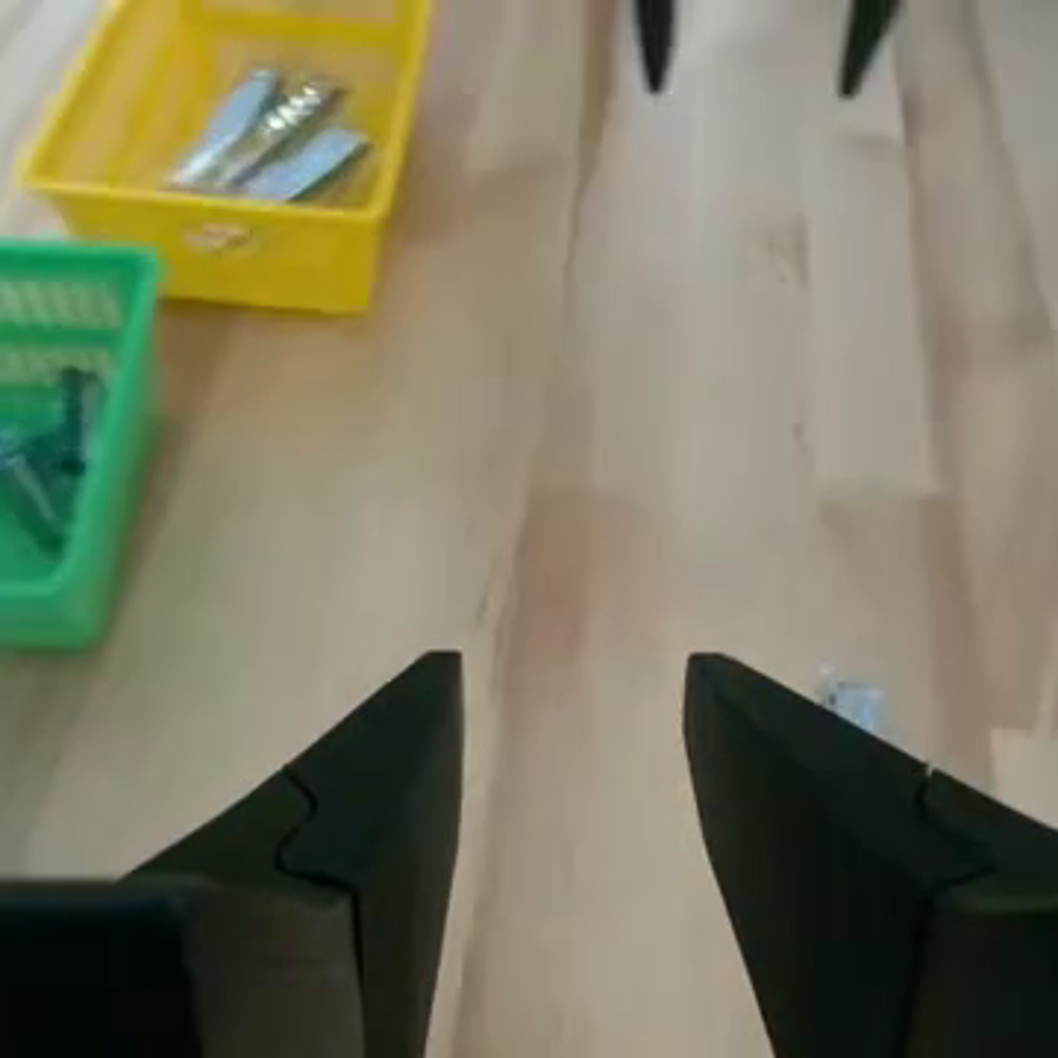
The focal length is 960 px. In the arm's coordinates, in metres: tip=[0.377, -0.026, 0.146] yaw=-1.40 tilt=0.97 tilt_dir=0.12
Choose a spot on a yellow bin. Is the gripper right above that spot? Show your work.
Yellow bin: pixel (271, 254)
Going straight down, the gripper lands at: (499, 972)
Gap right in the image ≈ -0.074 m
Gap up in the image ≈ 0.201 m
Image right, in the arm's axes = (cos(yaw), sin(yaw)) = (cos(-1.40), sin(-1.40)) = (0.170, -0.985)
Image up, in the arm's axes = (-sin(yaw), cos(yaw)) = (0.985, 0.170)
Move = gap right * image right + gap up * image up = -0.074 * (0.170, -0.985) + 0.201 * (0.985, 0.170) = (0.185, 0.107) m
New position = tip + move = (0.377, -0.026) + (0.185, 0.107) = (0.562, 0.081) m
Length of the move = sqrt(0.185^2 + 0.107^2) = 0.214 m
Lined up (within 0.02 m)? 0.214 >= 0.02, so no
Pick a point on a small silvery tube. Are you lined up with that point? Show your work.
Small silvery tube: pixel (254, 98)
Going straight down, the gripper lands at: (499, 972)
Gap right in the image ≈ -0.098 m
Gap up in the image ≈ 0.315 m
Image right, in the arm's axes = (cos(yaw), sin(yaw)) = (cos(-1.40), sin(-1.40)) = (0.170, -0.985)
Image up, in the arm's axes = (-sin(yaw), cos(yaw)) = (0.985, 0.170)
Move = gap right * image right + gap up * image up = -0.098 * (0.170, -0.985) + 0.315 * (0.985, 0.170) = (0.294, 0.150) m
New position = tip + move = (0.377, -0.026) + (0.294, 0.150) = (0.671, 0.124) m
Length of the move = sqrt(0.294^2 + 0.150^2) = 0.330 m
Lined up (within 0.02 m)? 0.330 >= 0.02, so no
